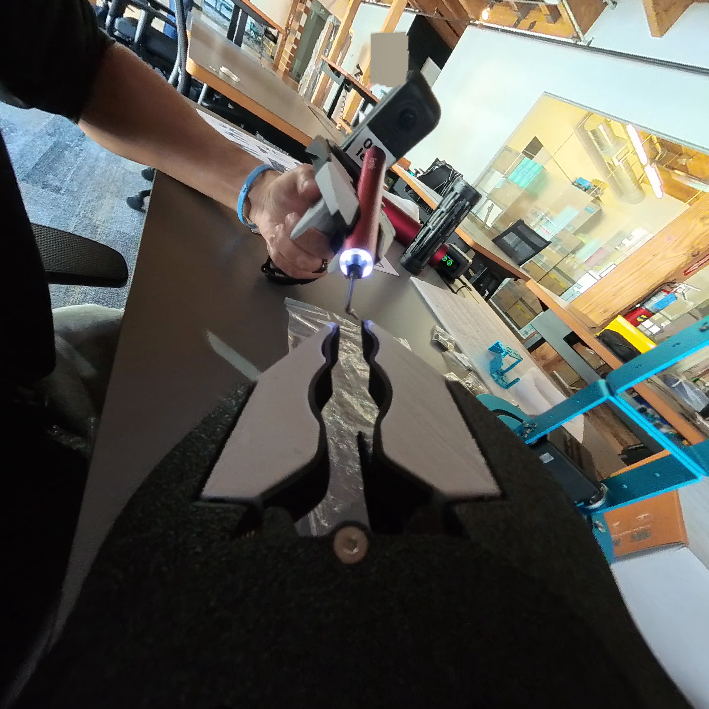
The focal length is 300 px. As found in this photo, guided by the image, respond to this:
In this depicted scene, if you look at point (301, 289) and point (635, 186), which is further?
point (635, 186)

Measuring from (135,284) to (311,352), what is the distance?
193mm

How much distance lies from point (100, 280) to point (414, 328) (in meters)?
0.402

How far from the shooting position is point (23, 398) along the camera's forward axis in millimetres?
196

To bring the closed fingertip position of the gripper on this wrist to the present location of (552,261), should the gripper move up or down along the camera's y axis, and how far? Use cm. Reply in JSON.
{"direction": "up", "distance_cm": 124.4}

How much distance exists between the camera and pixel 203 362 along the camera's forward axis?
20.9 centimetres

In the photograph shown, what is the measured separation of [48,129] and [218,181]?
2112 mm

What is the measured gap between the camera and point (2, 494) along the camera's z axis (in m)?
0.154

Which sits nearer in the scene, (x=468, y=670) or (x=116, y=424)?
(x=468, y=670)

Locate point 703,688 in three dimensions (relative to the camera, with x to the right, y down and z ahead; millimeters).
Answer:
(256, 246, 219)

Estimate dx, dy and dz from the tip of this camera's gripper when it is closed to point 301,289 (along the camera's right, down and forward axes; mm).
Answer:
(-60, -60, 191)

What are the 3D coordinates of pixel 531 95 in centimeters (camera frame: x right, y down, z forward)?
(266.5, -390.7, 448.6)

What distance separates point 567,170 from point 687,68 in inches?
47.60

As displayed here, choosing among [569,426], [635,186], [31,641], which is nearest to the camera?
[31,641]

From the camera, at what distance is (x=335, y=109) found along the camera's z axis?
429.1 cm

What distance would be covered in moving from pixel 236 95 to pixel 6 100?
32.65 inches

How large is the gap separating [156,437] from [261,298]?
0.543ft

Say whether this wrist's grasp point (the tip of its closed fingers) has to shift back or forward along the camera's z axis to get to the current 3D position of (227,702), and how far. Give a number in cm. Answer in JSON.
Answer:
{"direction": "back", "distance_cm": 11.5}

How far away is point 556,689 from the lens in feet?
0.123

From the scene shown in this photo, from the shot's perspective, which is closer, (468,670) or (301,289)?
(468,670)

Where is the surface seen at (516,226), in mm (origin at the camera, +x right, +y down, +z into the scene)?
(1411, -1112, 2585)

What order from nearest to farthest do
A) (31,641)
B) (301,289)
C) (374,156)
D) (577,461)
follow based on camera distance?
(31,641) → (577,461) → (374,156) → (301,289)

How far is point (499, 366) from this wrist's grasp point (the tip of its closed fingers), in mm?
394

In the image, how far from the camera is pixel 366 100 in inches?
137.74

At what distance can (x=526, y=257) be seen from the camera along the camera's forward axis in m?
2.387

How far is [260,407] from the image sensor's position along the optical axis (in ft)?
0.281

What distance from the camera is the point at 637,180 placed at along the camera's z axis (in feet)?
11.482
